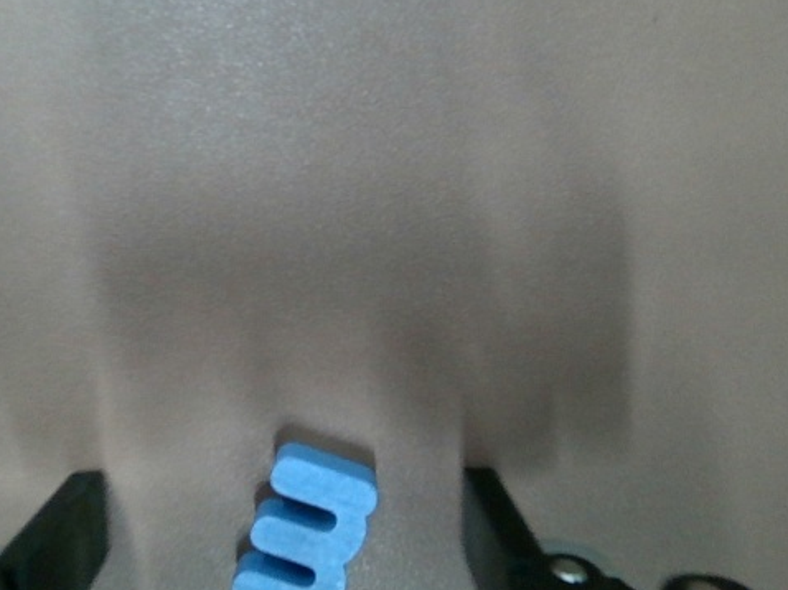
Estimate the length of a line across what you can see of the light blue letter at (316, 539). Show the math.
Physical size ≈ 2.4 cm
Opposite edges: (254, 518), (357, 553)
Size in pixels = sqrt((357 - 254)^2 + (553 - 518)^2) = 109 px
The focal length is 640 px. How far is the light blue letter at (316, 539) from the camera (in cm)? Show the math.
Depth = focal length * physical size / size in pixels = 640 * 2.4 / 109 = 14.1 cm
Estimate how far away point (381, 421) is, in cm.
14.3
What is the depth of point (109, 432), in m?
0.144
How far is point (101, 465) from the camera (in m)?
0.145
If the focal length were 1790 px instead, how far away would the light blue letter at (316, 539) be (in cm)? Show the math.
Depth = focal length * physical size / size in pixels = 1790 * 2.4 / 109 = 39.4 cm
